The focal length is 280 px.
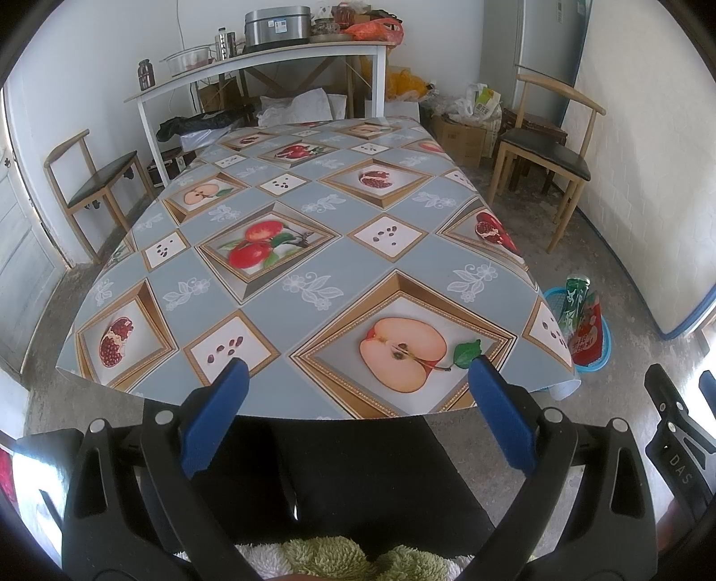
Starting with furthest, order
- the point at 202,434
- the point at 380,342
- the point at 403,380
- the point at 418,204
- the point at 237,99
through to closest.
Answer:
the point at 237,99
the point at 418,204
the point at 380,342
the point at 403,380
the point at 202,434

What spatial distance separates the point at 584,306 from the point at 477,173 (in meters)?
1.221

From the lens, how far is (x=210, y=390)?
77 millimetres

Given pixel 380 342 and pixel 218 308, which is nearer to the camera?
pixel 380 342

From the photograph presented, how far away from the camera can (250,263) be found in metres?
0.282

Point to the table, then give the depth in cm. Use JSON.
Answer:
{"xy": [313, 250], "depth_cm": 29.3}

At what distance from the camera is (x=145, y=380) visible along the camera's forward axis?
0.182m

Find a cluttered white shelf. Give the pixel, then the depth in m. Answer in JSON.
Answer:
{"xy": [251, 62], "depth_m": 0.730}

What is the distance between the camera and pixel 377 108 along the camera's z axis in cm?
91.9

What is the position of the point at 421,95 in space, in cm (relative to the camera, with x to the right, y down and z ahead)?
(44.7, -136.4, 160.8)

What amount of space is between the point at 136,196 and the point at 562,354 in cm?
220.2

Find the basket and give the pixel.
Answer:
[601, 346]

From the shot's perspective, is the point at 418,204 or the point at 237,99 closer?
the point at 418,204

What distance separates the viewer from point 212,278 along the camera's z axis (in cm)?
26.6

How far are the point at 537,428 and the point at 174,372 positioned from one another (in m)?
0.253

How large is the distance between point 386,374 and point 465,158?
170.3cm

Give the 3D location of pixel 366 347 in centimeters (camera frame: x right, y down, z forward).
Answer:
(0.5, 5.0, 21.4)

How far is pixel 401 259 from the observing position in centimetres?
28.2

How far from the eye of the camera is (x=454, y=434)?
1.904 feet

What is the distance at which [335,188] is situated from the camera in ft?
1.270
